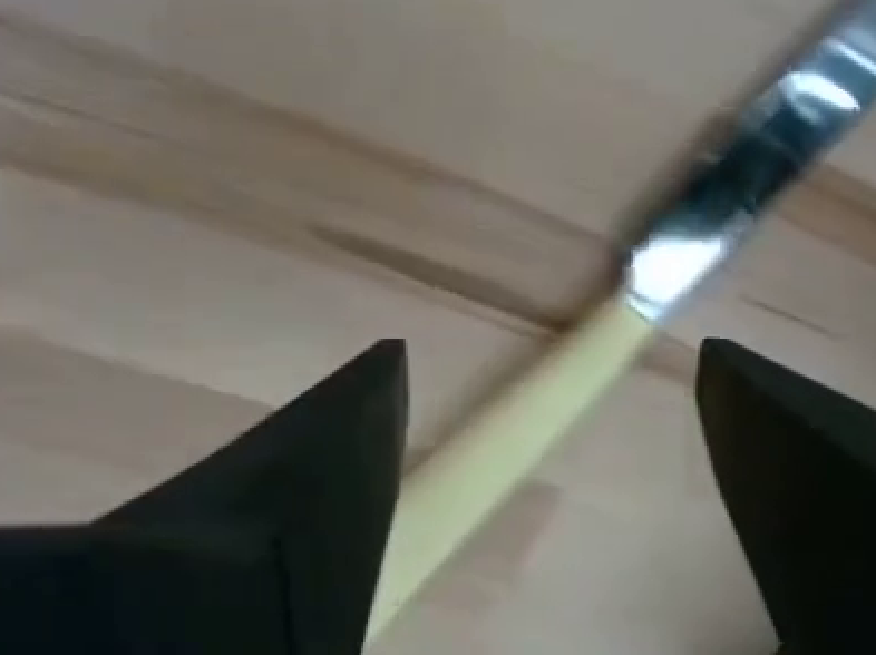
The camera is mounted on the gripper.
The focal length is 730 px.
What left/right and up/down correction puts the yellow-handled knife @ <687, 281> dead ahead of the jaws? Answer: Right: 2.6 cm; up: 0.1 cm
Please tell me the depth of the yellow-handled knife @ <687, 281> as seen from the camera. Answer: Around 14.3 cm
